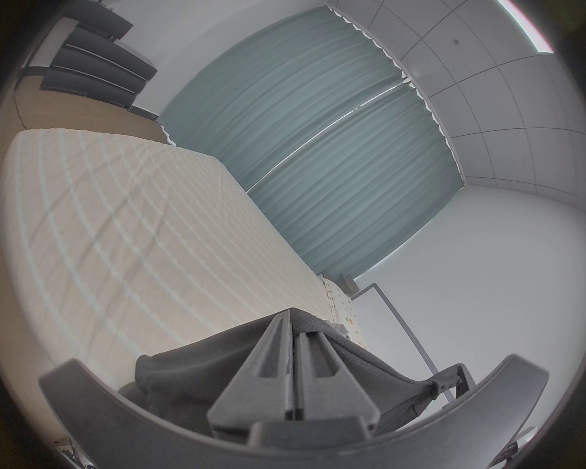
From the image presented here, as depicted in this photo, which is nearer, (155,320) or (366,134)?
(155,320)

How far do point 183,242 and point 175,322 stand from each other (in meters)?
0.246

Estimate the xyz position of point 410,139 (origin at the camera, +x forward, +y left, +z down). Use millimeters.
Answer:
(1459, -1428, -1142)

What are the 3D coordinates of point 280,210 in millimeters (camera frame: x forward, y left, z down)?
(1745, 136, -265)

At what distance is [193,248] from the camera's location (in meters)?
0.452

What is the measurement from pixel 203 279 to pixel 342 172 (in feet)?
5.408

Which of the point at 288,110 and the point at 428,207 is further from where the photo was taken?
the point at 428,207

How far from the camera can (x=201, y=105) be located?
1.386m

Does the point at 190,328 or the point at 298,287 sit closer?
the point at 190,328

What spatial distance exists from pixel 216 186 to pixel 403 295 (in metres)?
1.809

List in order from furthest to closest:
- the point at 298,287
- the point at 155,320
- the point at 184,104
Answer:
1. the point at 184,104
2. the point at 298,287
3. the point at 155,320

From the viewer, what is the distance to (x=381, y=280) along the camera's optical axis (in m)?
1.629

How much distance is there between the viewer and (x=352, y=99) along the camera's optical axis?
4.452 feet

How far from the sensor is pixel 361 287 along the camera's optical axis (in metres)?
1.760

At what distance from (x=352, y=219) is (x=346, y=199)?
0.251 m

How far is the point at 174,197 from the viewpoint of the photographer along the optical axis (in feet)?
1.639

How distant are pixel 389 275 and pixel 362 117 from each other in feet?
5.917

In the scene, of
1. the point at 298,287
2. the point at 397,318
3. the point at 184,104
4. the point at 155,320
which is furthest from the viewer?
the point at 184,104

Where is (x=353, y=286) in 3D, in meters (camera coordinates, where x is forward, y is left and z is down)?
(1.812, -0.746, 0.641)

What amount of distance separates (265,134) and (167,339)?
5.915ft

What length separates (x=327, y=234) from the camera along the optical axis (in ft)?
5.959

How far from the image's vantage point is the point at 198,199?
2.101 ft

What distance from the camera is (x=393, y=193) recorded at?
165.6 centimetres
